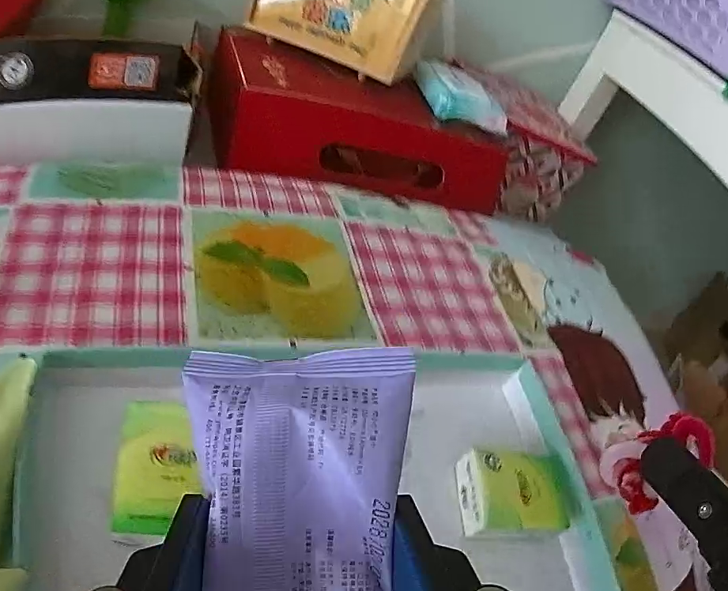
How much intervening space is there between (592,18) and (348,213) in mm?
672

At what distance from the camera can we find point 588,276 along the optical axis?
50.3 cm

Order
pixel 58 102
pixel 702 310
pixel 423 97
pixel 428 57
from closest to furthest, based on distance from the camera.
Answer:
pixel 58 102
pixel 423 97
pixel 428 57
pixel 702 310

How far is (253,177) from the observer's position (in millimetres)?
392

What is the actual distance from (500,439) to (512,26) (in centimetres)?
68.9

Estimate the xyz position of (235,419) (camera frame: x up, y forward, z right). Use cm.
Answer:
(-2.9, 10.9, -3.0)

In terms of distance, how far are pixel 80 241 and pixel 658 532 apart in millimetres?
461

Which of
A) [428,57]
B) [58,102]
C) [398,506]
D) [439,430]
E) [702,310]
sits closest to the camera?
[398,506]

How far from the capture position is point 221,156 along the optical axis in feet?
1.53

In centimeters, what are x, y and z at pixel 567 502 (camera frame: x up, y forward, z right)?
(-12.0, 26.1, 13.0)

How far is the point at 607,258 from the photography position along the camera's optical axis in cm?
116.8

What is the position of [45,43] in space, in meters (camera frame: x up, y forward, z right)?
(0.225, 0.300, -0.245)

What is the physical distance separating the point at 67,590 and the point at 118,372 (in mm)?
107

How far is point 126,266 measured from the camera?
277mm

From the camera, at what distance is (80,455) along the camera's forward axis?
7.34 inches

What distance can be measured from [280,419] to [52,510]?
14.0 cm

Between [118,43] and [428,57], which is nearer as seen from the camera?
[118,43]

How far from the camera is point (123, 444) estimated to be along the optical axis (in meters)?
0.18

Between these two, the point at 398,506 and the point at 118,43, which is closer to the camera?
the point at 398,506

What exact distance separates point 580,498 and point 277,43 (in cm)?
59.0

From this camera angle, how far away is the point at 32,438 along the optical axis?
6.48 inches

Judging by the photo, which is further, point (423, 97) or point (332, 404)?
point (423, 97)

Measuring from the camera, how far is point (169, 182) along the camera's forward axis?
1.124 feet
